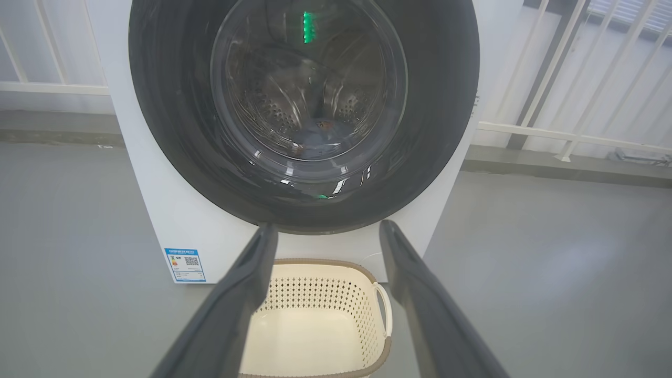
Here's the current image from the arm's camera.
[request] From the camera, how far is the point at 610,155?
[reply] Approx. 154.6 centimetres.
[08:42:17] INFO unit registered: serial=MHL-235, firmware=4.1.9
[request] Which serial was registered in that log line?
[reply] MHL-235
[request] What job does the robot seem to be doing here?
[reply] It seems to be doing a laundry task, with its gripper near a basket in front of a washing machine.
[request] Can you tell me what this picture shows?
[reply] A gripper's two fingers reach toward a cream basket with a brown rim, which sits on a grey floor in front of a white front-loading washing machine.
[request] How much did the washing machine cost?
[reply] I can't tell its price from the photo.
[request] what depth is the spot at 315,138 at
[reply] Approx. 45.7 centimetres.
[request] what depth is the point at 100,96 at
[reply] Approx. 102.6 centimetres.
